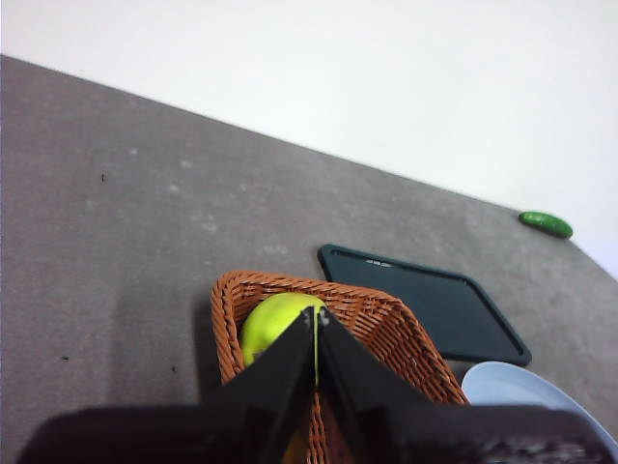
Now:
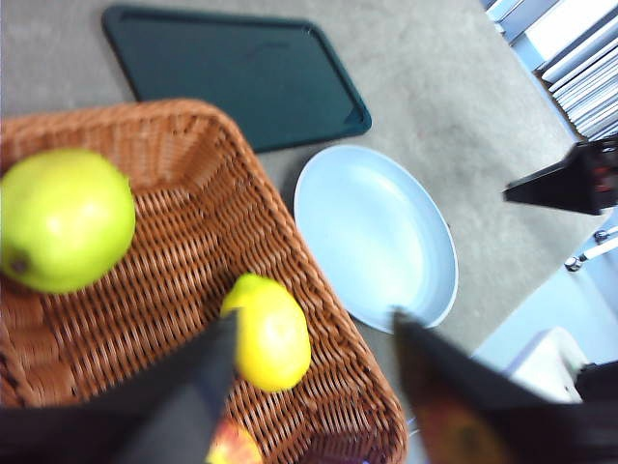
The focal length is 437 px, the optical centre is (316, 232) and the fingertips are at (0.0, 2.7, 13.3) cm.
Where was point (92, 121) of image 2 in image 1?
[316, 287]
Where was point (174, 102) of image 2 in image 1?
[368, 290]
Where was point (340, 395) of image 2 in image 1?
out of view
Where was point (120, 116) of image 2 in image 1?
[332, 289]
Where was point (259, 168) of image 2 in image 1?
[432, 346]
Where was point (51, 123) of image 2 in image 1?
[293, 281]
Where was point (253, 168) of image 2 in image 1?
[427, 344]
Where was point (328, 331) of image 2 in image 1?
out of view
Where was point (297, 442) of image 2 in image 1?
out of view
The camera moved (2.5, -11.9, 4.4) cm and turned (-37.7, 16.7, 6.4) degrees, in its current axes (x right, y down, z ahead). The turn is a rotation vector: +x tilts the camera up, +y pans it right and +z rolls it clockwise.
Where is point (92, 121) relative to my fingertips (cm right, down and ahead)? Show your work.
Match in image 1: (316, 287)
Lens distortion: small
Corrected for the turn = (316, 287) rotated by (37.7, -16.7, -6.4) degrees = (158, -24)
Parallax in y = -24 - 121 = -145 px
Pixels from centre = -24 - 232 = -256 px
Depth = (focal length * move down - pixels from centre * move ahead) / parallax = (437 * (-11.9) - (-256) * 4.4) / (-145) = (-5200.3 - (-1126.4)) / (-145) = -4073.9 / (-145) = 28.1 cm
Right of the camera = (x - centre x) * depth / focal length = (92 - 316) * 28.1 / 437 = -14.4 cm
Down from the camera = (y - centre y) * depth / focal length = (121 - 232) * 28.1 / 437 = -7.1 cm
Offset = (right, down, depth) - fingertips = (-14.4, -7.1, 28.1) - (0.0, 2.7, 13.3) = (-14.4, -9.8, 14.8) cm
Between the fingers? no
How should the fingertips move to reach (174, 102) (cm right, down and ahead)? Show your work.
Match in image 1: (368, 290)
Lens distortion: small
Corrected for the turn = (368, 290) rotated by (37.7, -16.7, -6.4) degrees = (221, -24)
Parallax in y = -24 - 102 = -126 px
Pixels from centre = -24 - 232 = -256 px
Depth = (focal length * move down - pixels from centre * move ahead) / parallax = (437 * (-11.9) - (-256) * 4.4) / (-126) = (-5200.3 - (-1126.4)) / (-126) = -4073.9 / (-126) = 32.3 cm
Right of the camera = (x - centre x) * depth / focal length = (174 - 316) * 32.3 / 437 = -10.5 cm
Down from the camera = (y - centre y) * depth / focal length = (102 - 232) * 32.3 / 437 = -9.6 cm
Offset = (right, down, depth) - fingertips = (-10.5, -9.6, 32.3) - (0.0, 2.7, 13.3) = (-10.5, -12.3, 19.0) cm
Between the fingers? no
